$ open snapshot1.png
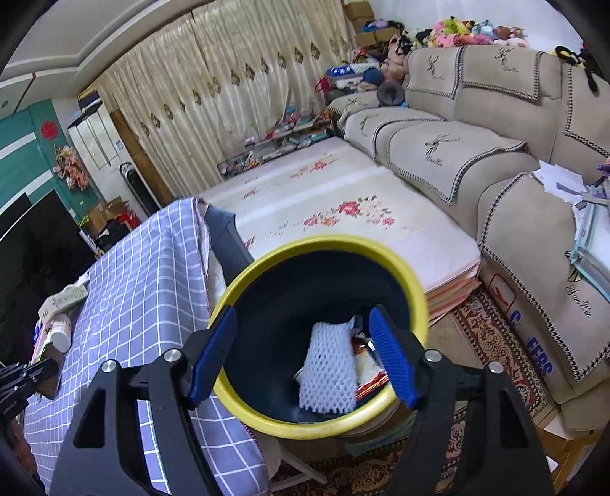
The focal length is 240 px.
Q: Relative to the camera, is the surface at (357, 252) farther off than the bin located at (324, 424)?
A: Yes.
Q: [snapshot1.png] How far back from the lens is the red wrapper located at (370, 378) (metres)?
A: ~0.324 metres.
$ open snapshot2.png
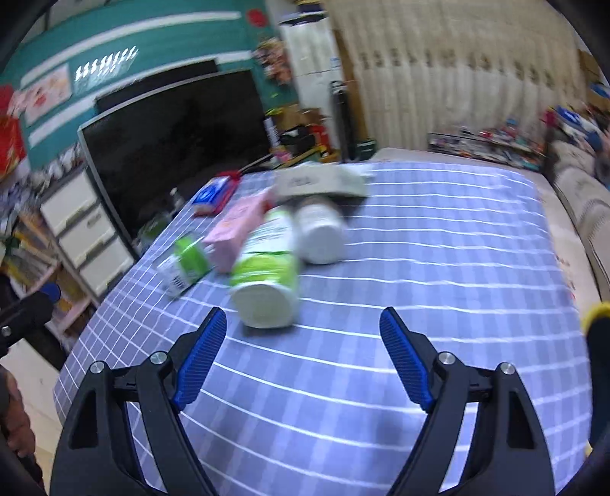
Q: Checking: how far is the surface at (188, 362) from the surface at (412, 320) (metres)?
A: ~0.161 metres.
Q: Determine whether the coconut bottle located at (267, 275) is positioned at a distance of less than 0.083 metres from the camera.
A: No.
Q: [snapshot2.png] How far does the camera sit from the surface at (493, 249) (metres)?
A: ~0.193 metres.
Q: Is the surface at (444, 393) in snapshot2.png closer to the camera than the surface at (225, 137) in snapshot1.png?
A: Yes.
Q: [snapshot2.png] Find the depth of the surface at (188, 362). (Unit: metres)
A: ~0.073 metres.
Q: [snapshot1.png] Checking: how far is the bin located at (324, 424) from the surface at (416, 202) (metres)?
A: ~1.132 metres.
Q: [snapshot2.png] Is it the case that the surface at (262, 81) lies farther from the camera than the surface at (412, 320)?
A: Yes.
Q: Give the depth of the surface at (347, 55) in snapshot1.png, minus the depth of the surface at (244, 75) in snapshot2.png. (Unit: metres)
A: 0.496 metres.
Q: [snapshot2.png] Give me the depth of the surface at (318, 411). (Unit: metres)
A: ~0.130 metres.
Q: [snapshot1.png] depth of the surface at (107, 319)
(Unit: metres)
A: ~0.254 metres.
